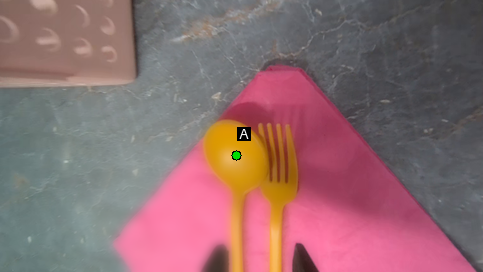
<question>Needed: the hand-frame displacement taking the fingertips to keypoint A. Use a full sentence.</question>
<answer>For the jaws to reach keypoint A, they need to travel 0.5 inches left, 0.9 inches up and 1.7 inches forward.</answer>
